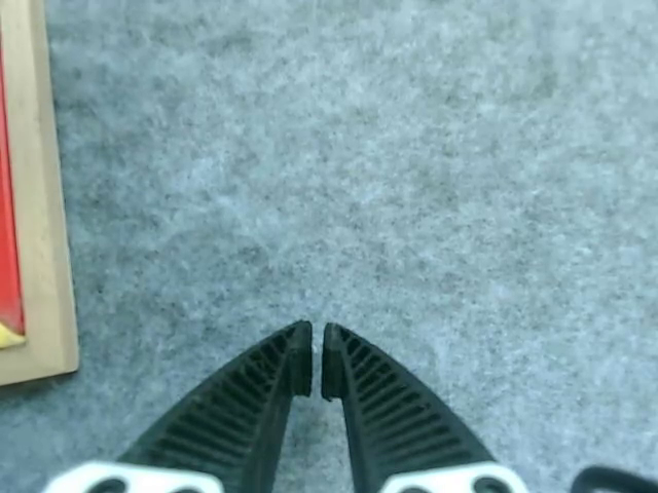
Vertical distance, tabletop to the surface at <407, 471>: 52 mm
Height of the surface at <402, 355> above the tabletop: 0 mm
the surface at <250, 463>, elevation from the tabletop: 52 mm
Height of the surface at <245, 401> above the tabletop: 38 mm
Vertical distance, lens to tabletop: 135 mm
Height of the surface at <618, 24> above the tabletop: 0 mm
